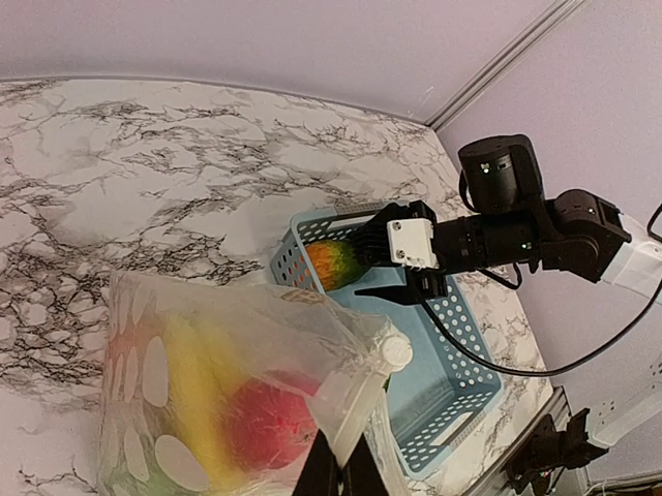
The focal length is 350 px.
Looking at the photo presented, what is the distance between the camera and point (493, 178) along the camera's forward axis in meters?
0.275

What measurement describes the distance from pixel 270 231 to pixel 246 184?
0.243 ft

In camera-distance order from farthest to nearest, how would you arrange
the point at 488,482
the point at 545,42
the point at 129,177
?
the point at 545,42
the point at 488,482
the point at 129,177

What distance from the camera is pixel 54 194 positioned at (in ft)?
0.955

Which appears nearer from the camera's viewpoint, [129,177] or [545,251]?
[545,251]

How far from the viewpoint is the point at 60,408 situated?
21.9 centimetres

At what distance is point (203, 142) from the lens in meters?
0.432

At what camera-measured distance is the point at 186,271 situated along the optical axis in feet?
1.133

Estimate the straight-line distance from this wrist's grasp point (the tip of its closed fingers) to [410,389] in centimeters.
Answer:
36.8

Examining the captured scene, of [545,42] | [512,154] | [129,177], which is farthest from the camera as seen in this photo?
[545,42]

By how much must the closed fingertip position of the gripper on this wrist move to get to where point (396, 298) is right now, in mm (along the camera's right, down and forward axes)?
(61, -8, 267)

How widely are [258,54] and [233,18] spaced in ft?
0.283

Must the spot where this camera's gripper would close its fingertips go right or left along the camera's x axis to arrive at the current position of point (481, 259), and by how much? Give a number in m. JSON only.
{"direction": "right", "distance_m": 0.140}

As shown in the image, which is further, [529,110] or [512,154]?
[529,110]

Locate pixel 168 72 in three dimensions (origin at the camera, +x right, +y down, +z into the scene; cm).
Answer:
(-26.7, -28.8, 45.5)

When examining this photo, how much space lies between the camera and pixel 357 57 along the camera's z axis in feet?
1.903

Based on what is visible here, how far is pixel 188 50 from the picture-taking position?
0.438m

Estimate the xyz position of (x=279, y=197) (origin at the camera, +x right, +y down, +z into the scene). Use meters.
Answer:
(-0.077, -0.077, 0.460)

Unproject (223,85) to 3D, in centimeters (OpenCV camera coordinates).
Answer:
(-18.7, -28.0, 51.0)

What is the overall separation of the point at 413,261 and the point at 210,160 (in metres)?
0.293

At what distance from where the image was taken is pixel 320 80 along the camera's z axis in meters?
0.605

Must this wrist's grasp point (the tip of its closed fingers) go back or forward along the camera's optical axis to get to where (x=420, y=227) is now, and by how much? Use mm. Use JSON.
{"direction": "forward", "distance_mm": 223}

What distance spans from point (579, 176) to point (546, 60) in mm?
277

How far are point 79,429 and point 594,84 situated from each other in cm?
97.1

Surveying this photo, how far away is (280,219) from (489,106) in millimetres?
621

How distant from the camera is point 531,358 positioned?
63.2 cm

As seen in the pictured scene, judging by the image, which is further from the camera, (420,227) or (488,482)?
(488,482)
